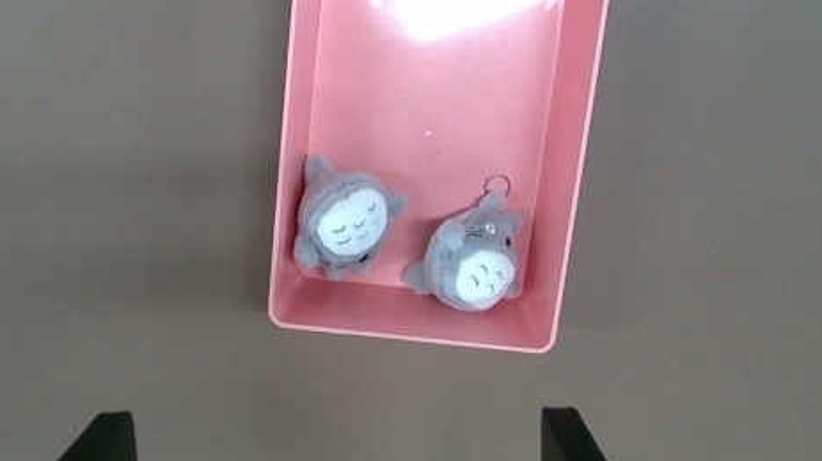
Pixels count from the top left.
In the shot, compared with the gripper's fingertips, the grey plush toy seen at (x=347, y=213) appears higher.
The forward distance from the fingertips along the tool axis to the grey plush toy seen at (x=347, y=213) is 0.429 metres.
